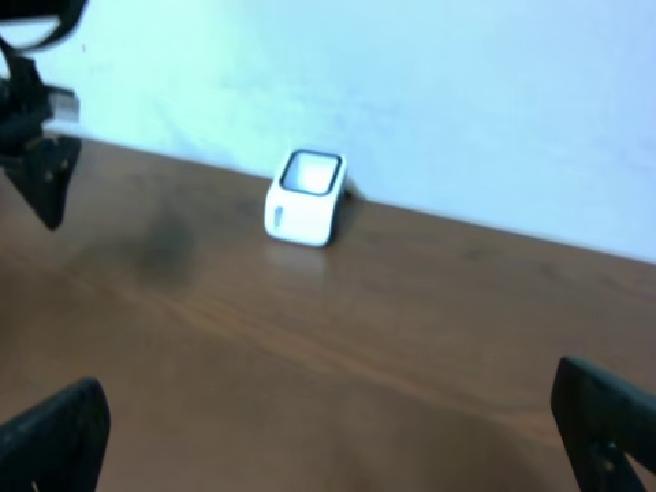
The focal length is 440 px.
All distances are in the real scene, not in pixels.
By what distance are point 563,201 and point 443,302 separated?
241 millimetres

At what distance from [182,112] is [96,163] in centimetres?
17.6

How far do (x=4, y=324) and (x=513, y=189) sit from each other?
0.623 metres

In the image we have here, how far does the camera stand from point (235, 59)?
64.4 cm

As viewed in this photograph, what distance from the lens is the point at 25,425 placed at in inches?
2.87

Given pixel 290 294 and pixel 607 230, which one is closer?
pixel 290 294

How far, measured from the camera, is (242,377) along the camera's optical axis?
39.8 cm

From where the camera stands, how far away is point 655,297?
1.780 feet

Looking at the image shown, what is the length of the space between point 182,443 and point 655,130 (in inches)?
23.74

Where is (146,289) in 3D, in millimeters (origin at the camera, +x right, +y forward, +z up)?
(-201, 487, -48)

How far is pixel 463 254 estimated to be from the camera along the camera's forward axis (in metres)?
0.589

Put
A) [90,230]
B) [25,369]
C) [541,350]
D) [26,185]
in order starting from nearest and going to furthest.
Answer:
[26,185], [25,369], [541,350], [90,230]

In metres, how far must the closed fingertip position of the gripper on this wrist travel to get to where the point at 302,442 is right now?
0.284

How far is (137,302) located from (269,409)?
0.196 meters

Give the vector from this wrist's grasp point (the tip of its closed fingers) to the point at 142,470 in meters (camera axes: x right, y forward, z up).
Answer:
(-0.134, 0.227, -0.131)

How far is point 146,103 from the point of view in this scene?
28.83 inches

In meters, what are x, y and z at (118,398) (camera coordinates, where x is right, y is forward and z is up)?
(-0.178, 0.371, -0.130)

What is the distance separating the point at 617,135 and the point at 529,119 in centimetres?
10.1

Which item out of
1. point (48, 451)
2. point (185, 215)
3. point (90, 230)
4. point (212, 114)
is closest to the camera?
point (48, 451)

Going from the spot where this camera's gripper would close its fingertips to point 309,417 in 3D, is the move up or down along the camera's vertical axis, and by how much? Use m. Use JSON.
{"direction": "down", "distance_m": 0.109}

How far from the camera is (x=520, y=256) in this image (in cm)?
59.6

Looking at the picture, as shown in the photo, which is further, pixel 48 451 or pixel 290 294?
pixel 290 294

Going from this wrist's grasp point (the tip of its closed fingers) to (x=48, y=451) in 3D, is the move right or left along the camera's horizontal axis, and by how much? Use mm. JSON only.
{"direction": "left", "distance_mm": 47}

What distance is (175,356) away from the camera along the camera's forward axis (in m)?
0.413

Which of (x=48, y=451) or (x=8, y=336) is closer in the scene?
(x=48, y=451)

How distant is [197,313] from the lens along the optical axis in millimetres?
462

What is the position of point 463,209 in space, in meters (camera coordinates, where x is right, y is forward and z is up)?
(0.198, 0.651, 0.053)
